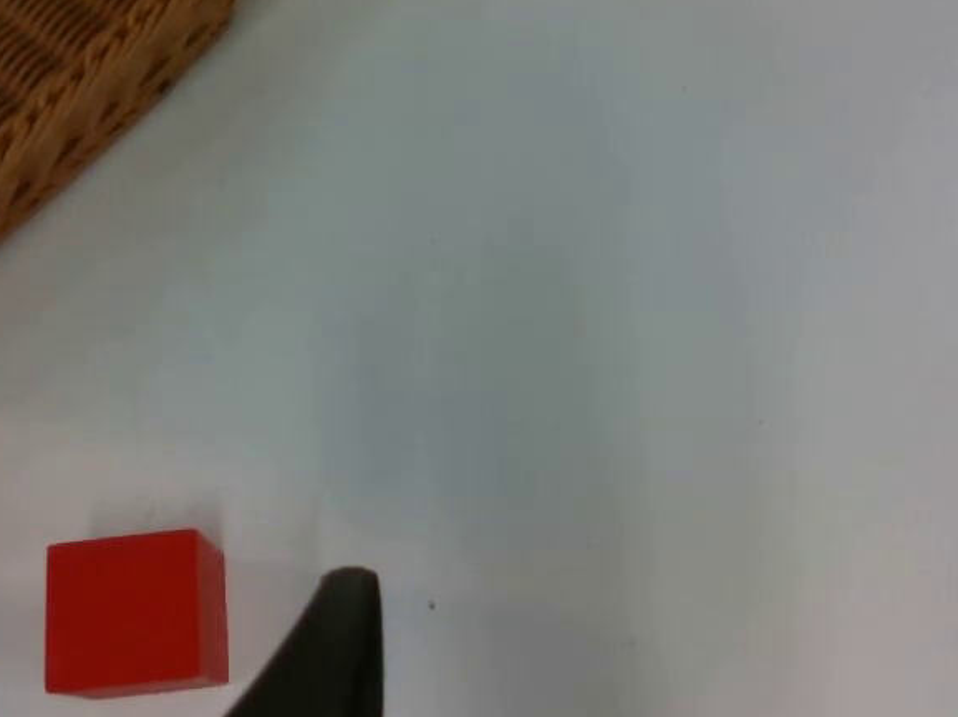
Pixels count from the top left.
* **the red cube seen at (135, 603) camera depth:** 32 cm
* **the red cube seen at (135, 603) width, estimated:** 6 cm
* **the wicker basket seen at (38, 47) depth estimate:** 45 cm
